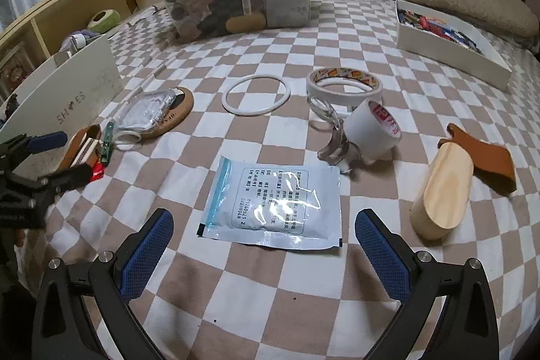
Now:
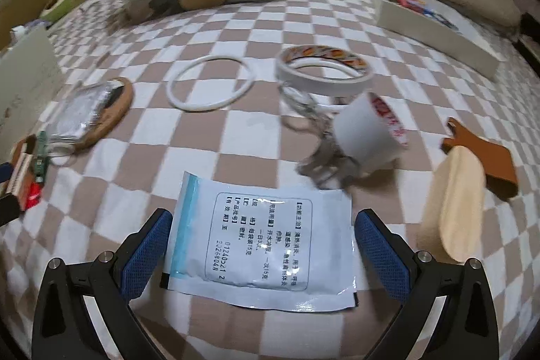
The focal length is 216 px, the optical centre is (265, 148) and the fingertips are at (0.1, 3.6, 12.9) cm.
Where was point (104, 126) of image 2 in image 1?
[169, 122]
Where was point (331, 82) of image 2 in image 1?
[347, 95]
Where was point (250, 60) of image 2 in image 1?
[287, 79]
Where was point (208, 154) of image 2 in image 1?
[254, 144]
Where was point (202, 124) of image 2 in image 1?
[250, 124]
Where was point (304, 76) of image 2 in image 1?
[327, 91]
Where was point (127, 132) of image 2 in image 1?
[190, 128]
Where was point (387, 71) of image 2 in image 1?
[398, 87]
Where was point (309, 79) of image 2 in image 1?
[330, 93]
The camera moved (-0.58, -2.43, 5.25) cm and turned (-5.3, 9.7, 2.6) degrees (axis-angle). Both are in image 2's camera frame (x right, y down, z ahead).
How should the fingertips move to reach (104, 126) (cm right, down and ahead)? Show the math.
Same point in image 1: (169, 122)
Lens distortion: too large to triangulate
Depth by eye ≈ 15.1 cm
Right of the camera ≈ -14.2 cm
Down from the camera ≈ -2.0 cm
Offset = (right, down, depth) - fingertips = (-14.2, -2.0, 15.1) - (0.1, 3.6, 12.9) = (-14.3, -5.6, 2.2) cm
Between the fingers? no
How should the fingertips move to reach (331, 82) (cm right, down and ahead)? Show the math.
Same point in image 1: (347, 95)
Lens distortion: too large to triangulate
Depth by eye ≈ 14.4 cm
Right of the camera ≈ 4.7 cm
Down from the camera ≈ -4.7 cm
Offset = (right, down, depth) - fingertips = (4.7, -4.7, 14.4) - (0.1, 3.6, 12.9) = (4.6, -8.3, 1.5) cm
Between the fingers? no
